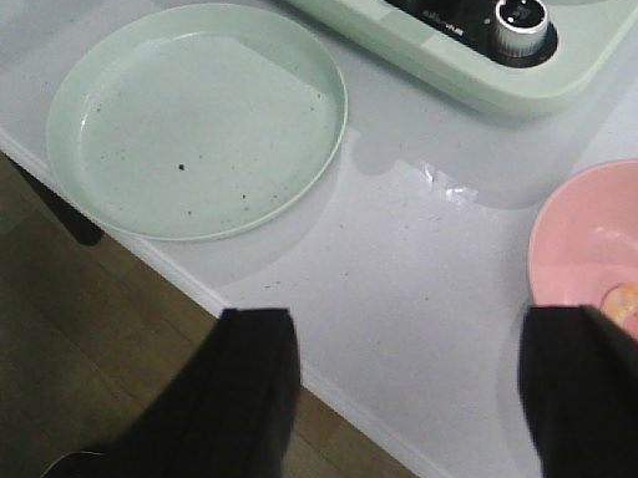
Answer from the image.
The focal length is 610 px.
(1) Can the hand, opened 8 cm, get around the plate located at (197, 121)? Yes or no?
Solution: No
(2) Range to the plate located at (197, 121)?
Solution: The depth is 404 mm.
